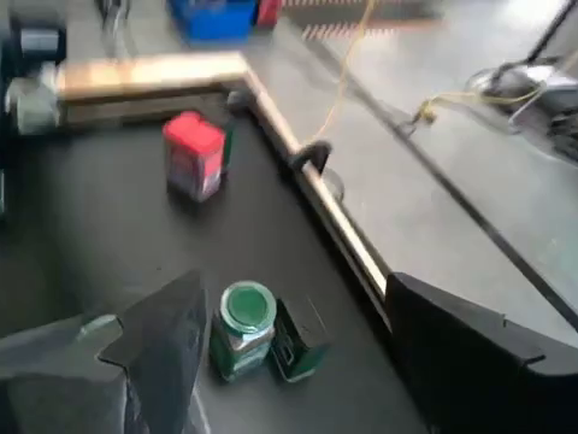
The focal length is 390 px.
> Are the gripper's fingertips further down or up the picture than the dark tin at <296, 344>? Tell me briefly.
In the picture, the gripper's fingertips appear further up.
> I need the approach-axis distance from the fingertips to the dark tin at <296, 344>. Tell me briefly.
19.0 cm forward.
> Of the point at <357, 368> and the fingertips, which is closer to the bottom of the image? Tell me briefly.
The point at <357, 368> is nearer the bottom of the image than the fingertips.
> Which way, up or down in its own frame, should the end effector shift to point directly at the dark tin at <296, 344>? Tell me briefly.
It's down in the gripper's frame.
